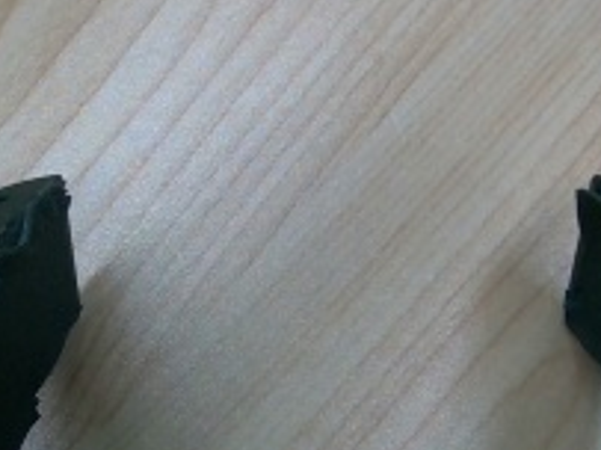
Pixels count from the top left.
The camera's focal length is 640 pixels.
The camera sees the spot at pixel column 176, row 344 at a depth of 10 centimetres.
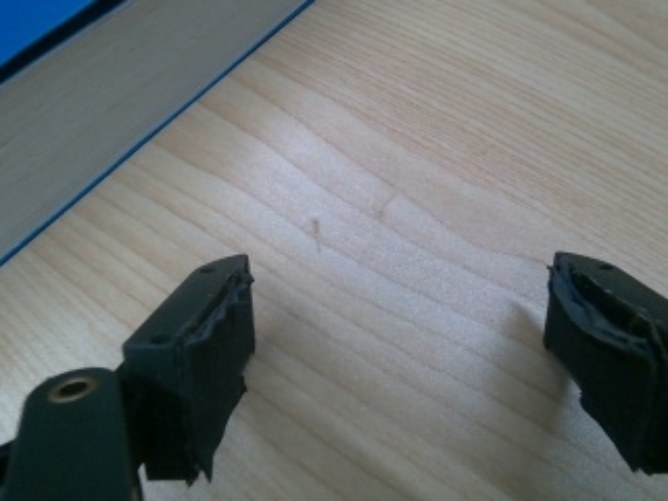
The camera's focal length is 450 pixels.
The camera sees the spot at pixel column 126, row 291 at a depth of 11 centimetres.
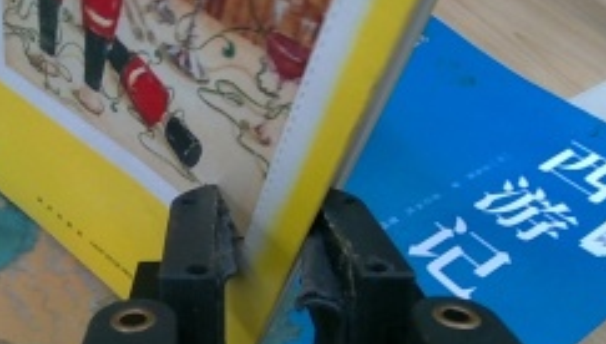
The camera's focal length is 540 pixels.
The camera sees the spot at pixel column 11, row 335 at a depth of 15 centimetres.
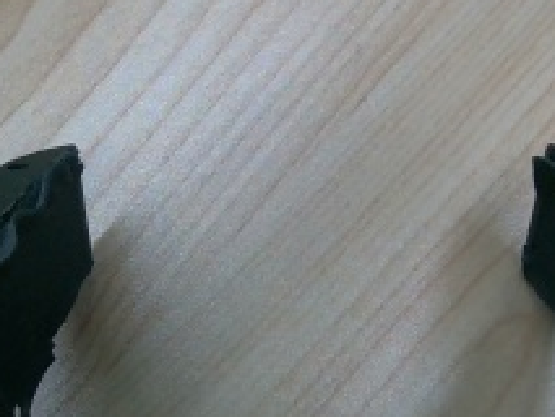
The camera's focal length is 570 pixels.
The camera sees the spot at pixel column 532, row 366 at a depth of 9 centimetres.
